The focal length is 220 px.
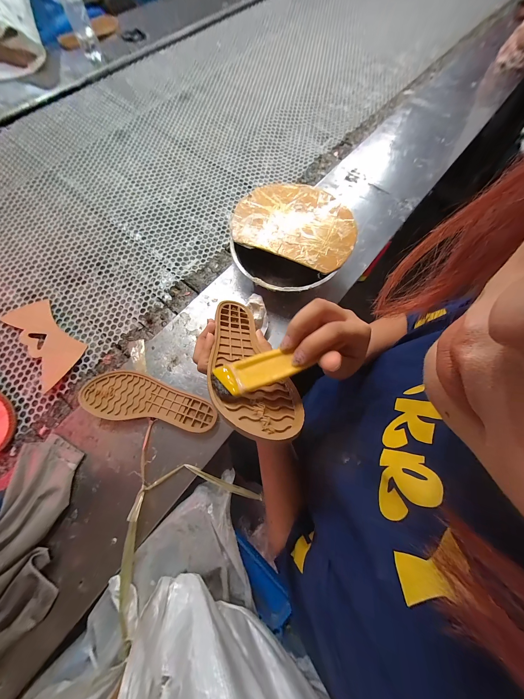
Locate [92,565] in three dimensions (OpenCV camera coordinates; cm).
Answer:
(-24.0, 30.6, 31.9)

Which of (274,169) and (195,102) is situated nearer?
(274,169)

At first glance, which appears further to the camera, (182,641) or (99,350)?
(99,350)

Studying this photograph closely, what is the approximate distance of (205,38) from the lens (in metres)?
0.812

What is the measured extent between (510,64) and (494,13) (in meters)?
0.612

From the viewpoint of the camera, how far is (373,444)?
8.10 inches

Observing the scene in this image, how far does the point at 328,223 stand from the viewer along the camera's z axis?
1.453 ft

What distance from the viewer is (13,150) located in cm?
60.7

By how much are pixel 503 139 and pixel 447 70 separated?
0.407m

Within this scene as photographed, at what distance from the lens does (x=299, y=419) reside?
196 mm

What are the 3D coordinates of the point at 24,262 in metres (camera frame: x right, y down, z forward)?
(-0.537, -0.197, 0.508)

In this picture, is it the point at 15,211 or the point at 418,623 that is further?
the point at 15,211

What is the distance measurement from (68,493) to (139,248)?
494mm

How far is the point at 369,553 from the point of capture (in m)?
0.156

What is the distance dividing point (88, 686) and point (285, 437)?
40.6 centimetres

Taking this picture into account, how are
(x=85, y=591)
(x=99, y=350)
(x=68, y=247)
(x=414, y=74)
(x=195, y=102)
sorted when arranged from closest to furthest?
(x=85, y=591), (x=99, y=350), (x=68, y=247), (x=195, y=102), (x=414, y=74)

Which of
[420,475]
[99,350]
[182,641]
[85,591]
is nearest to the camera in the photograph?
[420,475]

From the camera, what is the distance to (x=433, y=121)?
0.665m

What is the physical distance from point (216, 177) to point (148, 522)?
0.776 metres

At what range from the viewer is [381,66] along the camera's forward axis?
808 millimetres

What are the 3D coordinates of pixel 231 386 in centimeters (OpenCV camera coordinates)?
(-2.8, 3.4, 20.4)

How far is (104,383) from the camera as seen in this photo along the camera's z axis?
0.394 meters

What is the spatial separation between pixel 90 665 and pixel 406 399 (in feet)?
1.666
